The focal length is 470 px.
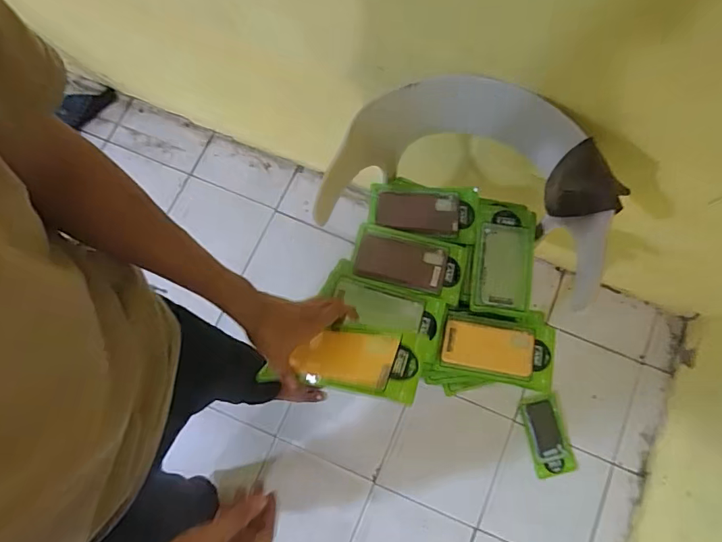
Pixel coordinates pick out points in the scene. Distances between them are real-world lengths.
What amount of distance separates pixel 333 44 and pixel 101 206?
485 mm

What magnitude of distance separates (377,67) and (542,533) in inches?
47.63

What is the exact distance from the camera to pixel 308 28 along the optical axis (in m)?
0.75

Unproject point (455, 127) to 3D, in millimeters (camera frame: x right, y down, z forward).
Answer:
(170, -256, 815)

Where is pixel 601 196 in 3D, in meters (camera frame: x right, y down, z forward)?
(0.381, -0.117, 0.701)

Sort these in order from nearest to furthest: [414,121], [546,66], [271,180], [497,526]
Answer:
[546,66], [414,121], [497,526], [271,180]

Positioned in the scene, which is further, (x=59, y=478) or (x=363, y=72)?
(x=363, y=72)

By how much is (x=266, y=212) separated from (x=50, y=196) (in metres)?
1.04

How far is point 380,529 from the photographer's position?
1.25 meters

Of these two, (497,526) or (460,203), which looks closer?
(460,203)

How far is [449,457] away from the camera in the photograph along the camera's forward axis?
122.3 cm

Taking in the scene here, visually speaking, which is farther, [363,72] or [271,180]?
[271,180]

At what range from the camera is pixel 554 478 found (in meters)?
1.23

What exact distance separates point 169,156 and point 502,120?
1.11 metres

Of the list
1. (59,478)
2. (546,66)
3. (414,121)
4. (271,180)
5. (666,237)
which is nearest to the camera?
(59,478)

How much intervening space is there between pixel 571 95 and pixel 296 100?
662 mm

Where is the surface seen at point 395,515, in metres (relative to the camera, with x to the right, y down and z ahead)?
(0.096, 0.652, 1.251)

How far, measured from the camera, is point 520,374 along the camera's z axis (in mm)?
792

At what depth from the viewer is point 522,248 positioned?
862 millimetres

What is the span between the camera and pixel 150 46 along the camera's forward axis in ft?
3.90

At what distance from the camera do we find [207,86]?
127.2cm

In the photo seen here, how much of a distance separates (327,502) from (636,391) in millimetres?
913

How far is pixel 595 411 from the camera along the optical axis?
49.46 inches
